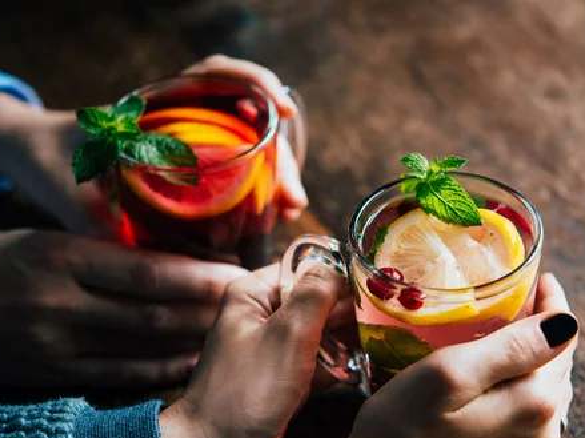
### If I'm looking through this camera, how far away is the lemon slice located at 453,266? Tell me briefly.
The lemon slice located at 453,266 sits 52.7cm from the camera.

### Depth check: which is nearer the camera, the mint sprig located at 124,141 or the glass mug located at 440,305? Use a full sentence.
In the comparison between the mint sprig located at 124,141 and the glass mug located at 440,305, the closer to the camera is the glass mug.

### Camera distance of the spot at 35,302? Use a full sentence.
The range from the camera to the spot at 35,302 is 61.9cm.

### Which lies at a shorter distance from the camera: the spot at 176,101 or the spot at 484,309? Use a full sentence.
The nearer to the camera, of the spot at 176,101 and the spot at 484,309, is the spot at 484,309.

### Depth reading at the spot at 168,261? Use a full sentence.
The camera sees the spot at 168,261 at a depth of 61.9cm.

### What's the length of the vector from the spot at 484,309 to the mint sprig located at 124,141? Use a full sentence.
Taking depth into account, the spot at 484,309 and the mint sprig located at 124,141 are 19.3cm apart.

